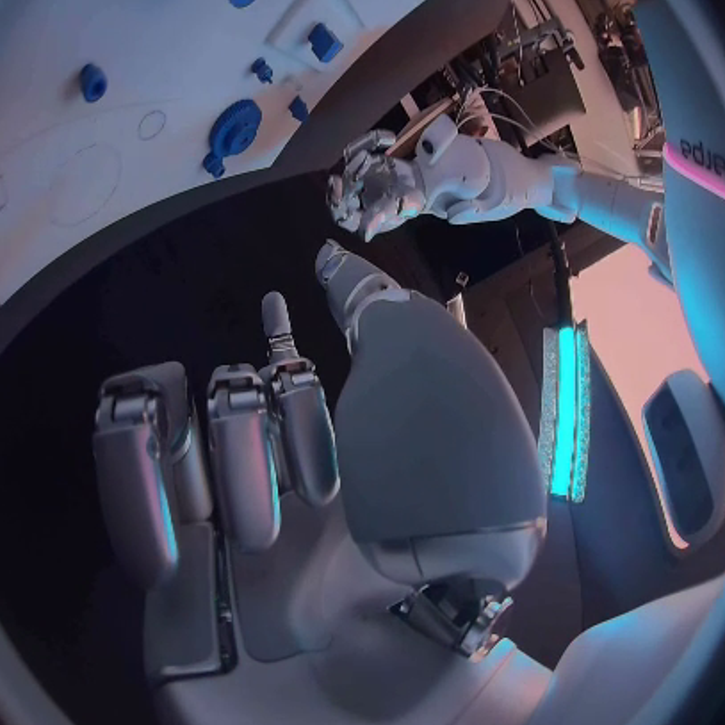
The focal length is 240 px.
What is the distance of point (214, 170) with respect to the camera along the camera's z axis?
7.72 inches

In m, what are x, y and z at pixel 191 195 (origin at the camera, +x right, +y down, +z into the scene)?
(-0.225, -0.176, 0.235)

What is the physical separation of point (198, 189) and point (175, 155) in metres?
0.110

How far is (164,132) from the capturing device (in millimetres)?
114

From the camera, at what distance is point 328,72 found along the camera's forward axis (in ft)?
0.688

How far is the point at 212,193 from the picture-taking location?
27.6 centimetres

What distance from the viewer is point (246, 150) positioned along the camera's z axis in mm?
240

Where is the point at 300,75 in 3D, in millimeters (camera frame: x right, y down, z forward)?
(-66, -257, 186)

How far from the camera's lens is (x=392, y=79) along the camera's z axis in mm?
353

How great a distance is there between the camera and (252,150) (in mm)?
250

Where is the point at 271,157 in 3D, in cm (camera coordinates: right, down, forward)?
(-14.4, -26.5, 31.2)

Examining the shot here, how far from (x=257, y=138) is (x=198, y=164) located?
90mm

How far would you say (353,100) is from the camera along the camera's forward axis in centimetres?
34.7

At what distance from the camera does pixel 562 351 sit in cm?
51.7
